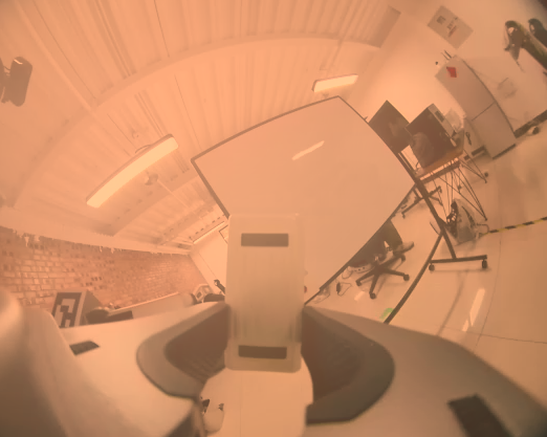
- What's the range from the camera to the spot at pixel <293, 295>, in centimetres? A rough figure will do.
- 9 cm
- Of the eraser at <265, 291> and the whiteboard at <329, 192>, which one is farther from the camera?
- the whiteboard
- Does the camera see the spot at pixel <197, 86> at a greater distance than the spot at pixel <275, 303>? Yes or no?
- yes
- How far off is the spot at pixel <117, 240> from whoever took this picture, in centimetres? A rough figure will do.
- 206 cm
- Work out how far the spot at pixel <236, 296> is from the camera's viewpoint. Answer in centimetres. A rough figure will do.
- 9 cm
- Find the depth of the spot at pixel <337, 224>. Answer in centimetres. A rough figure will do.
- 83 cm
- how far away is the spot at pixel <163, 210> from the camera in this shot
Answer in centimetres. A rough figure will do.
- 290 cm
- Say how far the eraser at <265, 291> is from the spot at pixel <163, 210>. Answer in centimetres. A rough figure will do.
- 363 cm
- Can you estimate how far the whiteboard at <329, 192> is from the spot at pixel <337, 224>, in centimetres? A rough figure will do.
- 19 cm
